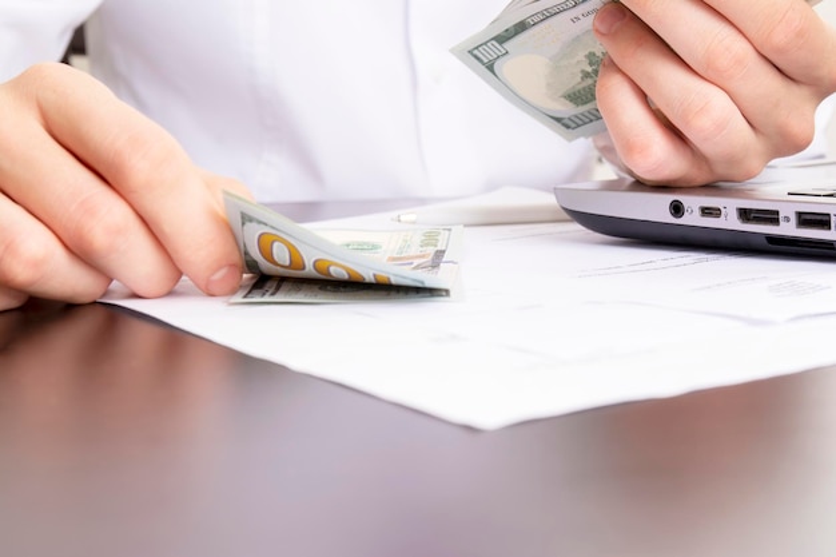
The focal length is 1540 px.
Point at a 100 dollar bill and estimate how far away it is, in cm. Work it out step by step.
Position in the image: (339, 258)
Opposite edges: (241, 250), (457, 269)
Size in the image = √((457 - 241)² + (269 - 250)²) = 217 px
Physical size ≈ 6.4 cm
Depth = focal length × physical size / size in the image = 1540 × 6.4 / 217 = 45.4 cm
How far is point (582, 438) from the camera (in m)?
0.319
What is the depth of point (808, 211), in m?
0.501
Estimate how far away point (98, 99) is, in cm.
46.9
